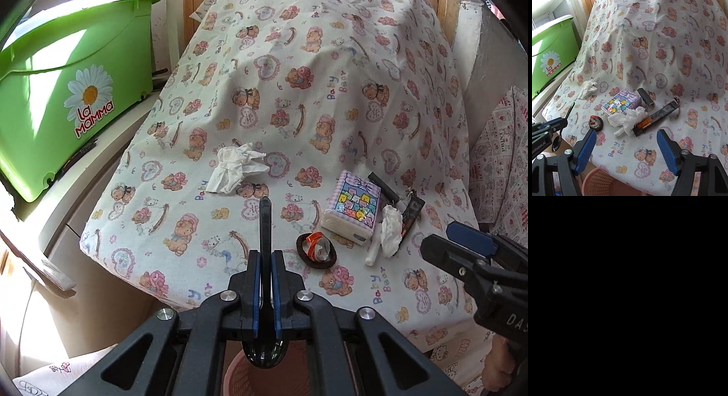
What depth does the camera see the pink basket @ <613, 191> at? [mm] 393 millimetres.
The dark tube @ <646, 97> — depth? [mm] 214 millimetres.
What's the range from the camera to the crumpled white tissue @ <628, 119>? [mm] 176 millimetres.
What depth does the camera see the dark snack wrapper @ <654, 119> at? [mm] 190 millimetres.
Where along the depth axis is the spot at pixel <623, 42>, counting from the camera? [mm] 223 millimetres.
